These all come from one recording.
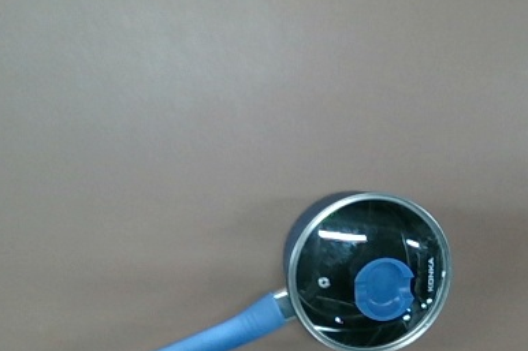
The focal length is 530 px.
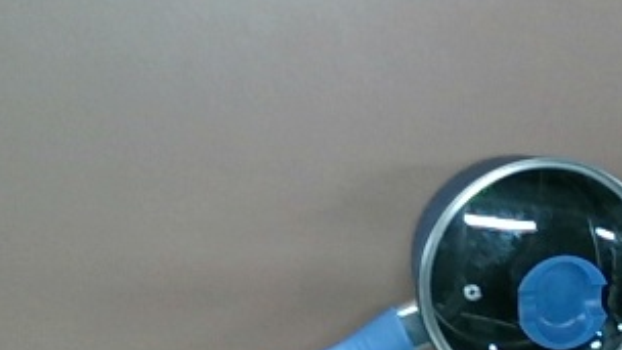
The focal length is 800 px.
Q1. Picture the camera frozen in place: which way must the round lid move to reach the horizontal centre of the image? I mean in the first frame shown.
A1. Left.

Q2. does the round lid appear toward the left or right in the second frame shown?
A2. Right.

